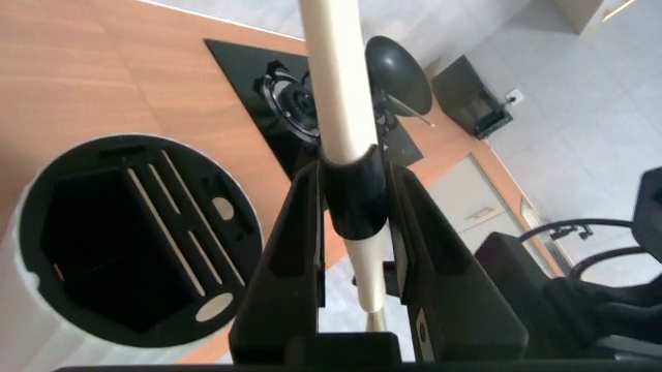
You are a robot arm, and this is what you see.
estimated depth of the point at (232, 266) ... 23 cm
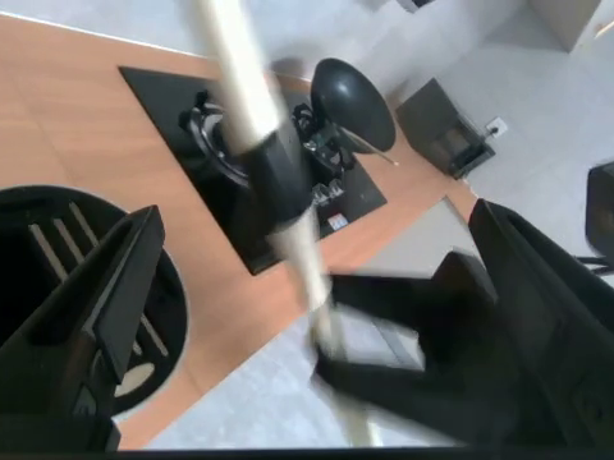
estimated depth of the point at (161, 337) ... 25 cm
